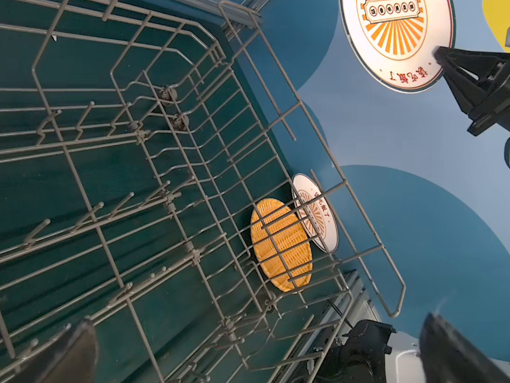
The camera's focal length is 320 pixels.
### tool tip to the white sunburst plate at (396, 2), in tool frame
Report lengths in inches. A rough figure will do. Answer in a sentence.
In gripper coordinates, the offset from the fingertips to the white sunburst plate at (396, 2) is 7in to the right, 2in up and 14in forward.

